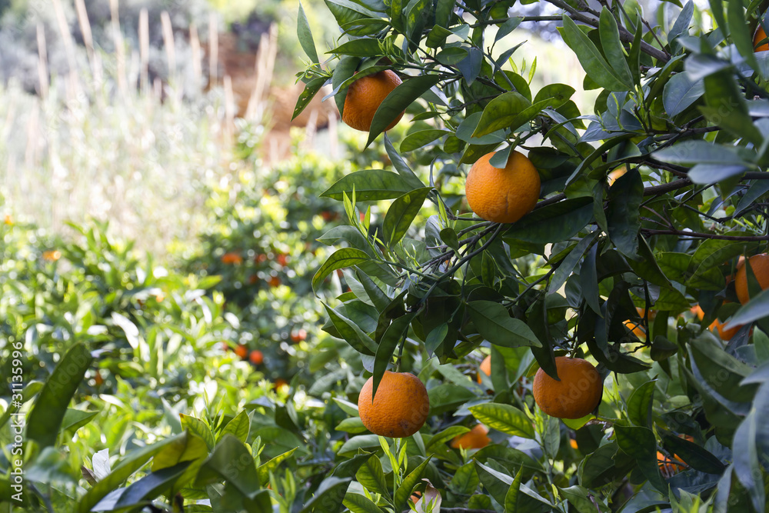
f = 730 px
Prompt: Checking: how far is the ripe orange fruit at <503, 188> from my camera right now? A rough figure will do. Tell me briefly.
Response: Estimated at 66 cm.

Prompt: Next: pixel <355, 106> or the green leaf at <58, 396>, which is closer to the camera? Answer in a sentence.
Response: The green leaf at <58, 396> is closest.

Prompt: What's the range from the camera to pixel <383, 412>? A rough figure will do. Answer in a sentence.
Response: It's roughly 69 cm from the lens.

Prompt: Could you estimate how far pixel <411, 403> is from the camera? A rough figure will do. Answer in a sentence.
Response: It's roughly 70 cm from the lens.

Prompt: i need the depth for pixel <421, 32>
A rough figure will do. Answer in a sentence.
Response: The camera is 72 cm from pixel <421, 32>.

